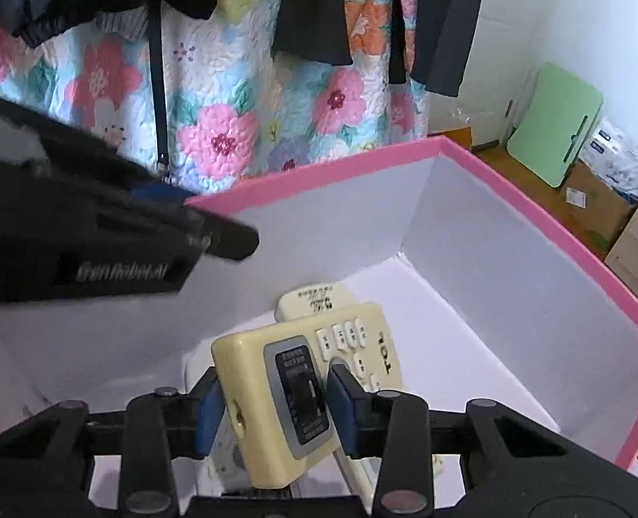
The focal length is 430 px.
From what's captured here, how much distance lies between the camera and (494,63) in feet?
5.889

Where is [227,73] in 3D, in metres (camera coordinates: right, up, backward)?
(-0.153, 0.325, -0.702)

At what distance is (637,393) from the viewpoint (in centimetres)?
18.5

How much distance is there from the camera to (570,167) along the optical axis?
1.960 meters

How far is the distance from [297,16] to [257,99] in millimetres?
195

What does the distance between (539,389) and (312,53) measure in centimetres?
75.0

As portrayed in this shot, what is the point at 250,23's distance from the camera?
0.670 m

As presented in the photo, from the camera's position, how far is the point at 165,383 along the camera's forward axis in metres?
0.240

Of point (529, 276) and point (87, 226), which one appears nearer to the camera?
point (87, 226)

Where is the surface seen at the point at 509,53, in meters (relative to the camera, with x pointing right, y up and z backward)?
(0.938, 0.996, -1.806)

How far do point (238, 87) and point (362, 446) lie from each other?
73.1 cm

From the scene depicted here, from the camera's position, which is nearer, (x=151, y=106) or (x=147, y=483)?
(x=147, y=483)

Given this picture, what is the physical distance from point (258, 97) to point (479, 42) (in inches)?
53.05

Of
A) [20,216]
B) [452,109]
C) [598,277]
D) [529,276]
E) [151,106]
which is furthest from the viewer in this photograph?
[452,109]

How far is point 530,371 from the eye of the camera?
0.889ft

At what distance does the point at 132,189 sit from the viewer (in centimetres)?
16.7

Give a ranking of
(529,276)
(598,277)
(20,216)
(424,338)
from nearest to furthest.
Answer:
(20,216), (598,277), (529,276), (424,338)

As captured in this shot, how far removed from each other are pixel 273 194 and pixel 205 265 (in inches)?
1.97

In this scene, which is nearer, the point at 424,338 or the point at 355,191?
the point at 355,191

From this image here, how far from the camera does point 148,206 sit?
0.127 m

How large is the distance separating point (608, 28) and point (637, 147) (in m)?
0.588

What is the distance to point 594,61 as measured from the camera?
1.670 m

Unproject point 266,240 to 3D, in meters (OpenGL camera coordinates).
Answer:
(-0.029, 0.010, -0.239)
